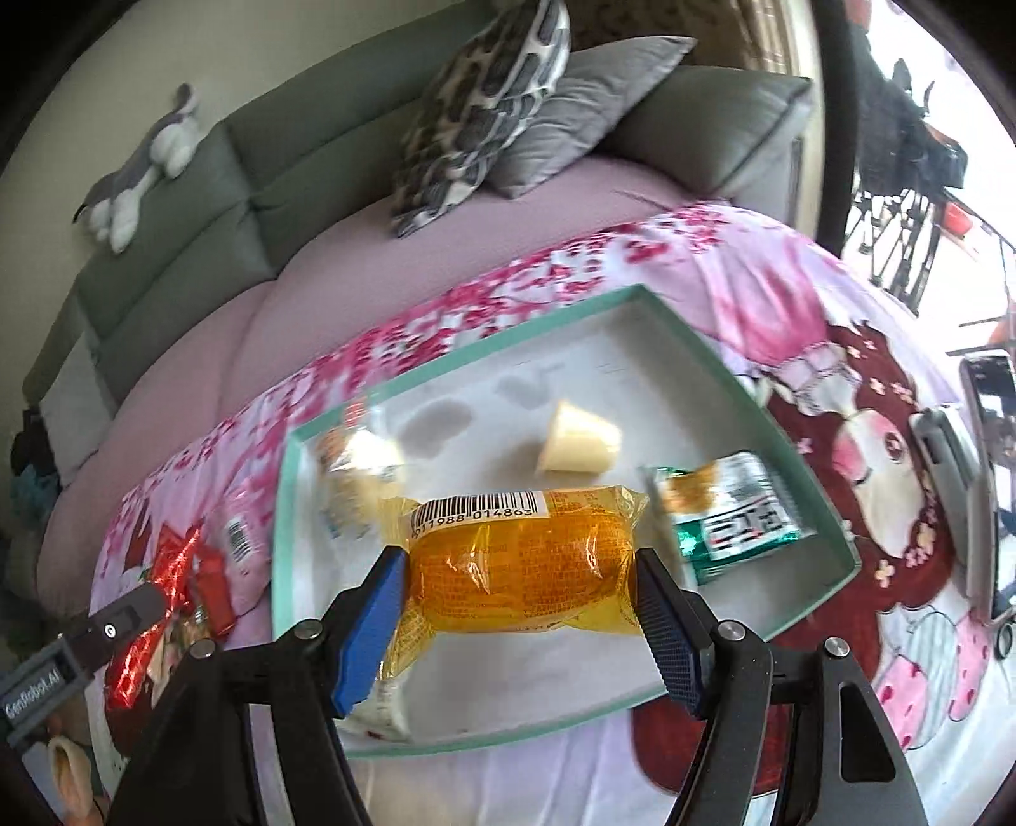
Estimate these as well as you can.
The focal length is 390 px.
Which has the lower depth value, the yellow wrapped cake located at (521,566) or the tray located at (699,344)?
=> Closer: the yellow wrapped cake
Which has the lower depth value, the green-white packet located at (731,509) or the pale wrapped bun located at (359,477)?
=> Closer: the green-white packet
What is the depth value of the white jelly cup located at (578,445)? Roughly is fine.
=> 19 centimeters or so.
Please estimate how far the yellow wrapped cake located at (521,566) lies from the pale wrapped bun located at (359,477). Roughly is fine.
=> Approximately 13 centimeters.
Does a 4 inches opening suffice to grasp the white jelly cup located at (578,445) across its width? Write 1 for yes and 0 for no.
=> 1
